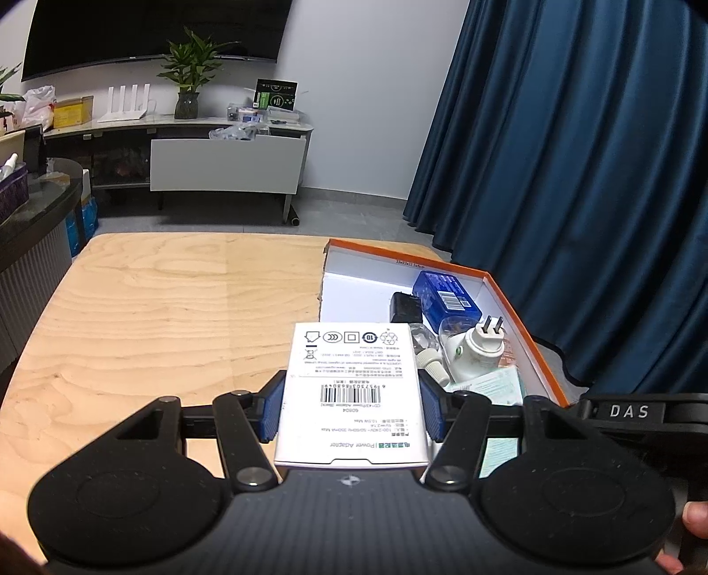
Query: Who is nearer to the camera, the surface at column 510, row 46 or the wooden table seen at column 154, row 319?
(1) the surface at column 510, row 46
(2) the wooden table seen at column 154, row 319
Result: 2
Query: ok so the surface at column 501, row 363 and the orange-rimmed white cardboard tray seen at column 358, row 291, which one is further away from the camera in this shot
(1) the surface at column 501, row 363
(2) the orange-rimmed white cardboard tray seen at column 358, row 291
Result: 2
Query: What's the distance from my viewpoint to the surface at column 207, row 281?
(1) 355 mm
(2) 174 mm
(3) 728 mm
Result: 1
Query: How far is the orange-rimmed white cardboard tray seen at column 358, row 291 away from the surface at column 410, row 225?
(1) 1496 mm
(2) 968 mm
Result: 1
Query: dist the wooden table seen at column 154, row 319 to the surface at column 207, row 281?
(1) 85 mm
(2) 49 mm
Result: 1
